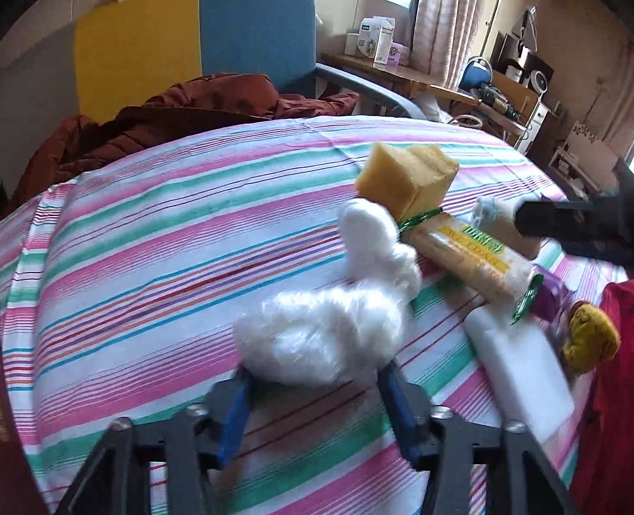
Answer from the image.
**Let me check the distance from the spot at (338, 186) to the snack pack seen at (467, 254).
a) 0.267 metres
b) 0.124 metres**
b

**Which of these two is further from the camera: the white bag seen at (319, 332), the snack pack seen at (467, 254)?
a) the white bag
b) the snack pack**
b

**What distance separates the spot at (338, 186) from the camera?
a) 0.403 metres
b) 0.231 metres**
b

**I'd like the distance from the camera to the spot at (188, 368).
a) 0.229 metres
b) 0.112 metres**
b

